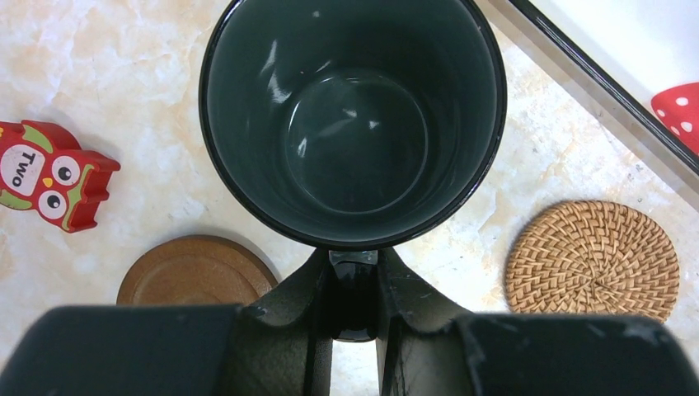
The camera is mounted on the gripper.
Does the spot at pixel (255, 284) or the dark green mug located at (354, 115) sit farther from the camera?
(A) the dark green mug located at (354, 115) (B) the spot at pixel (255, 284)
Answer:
B
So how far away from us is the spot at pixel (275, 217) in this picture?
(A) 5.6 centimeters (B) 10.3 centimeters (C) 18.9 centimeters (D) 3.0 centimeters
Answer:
B
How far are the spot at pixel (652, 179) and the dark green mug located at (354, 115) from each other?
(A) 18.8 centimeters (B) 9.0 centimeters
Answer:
A
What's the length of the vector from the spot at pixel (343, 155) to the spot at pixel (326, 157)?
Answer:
0.7 centimeters
